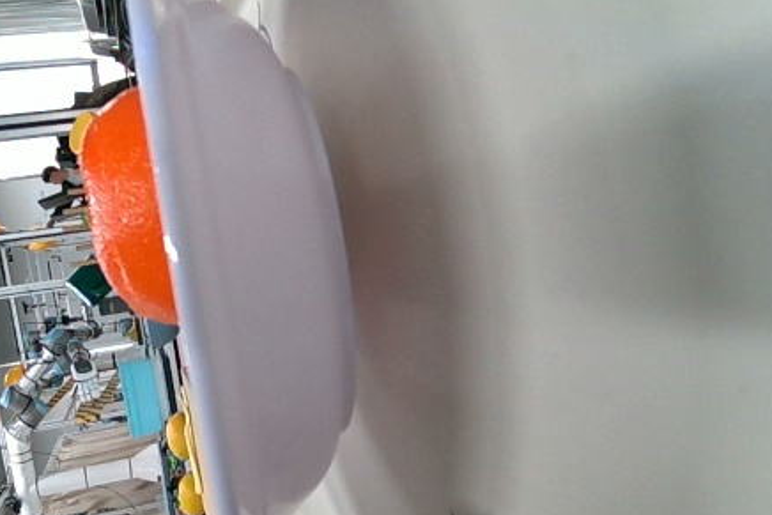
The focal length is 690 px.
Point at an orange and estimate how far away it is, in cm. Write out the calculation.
Location: (123, 215)
Edge pixels: (104, 109), (139, 315)
Span in pixels = √((139 − 104)² + (315 − 109)²) = 209 px
Actual span ≈ 5.5 cm
Depth = focal length × actual span ÷ span in pixels = 690 × 5.5 ÷ 209 = 18.2 cm
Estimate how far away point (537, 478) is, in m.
0.131
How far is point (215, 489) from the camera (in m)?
0.121
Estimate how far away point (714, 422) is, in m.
0.087
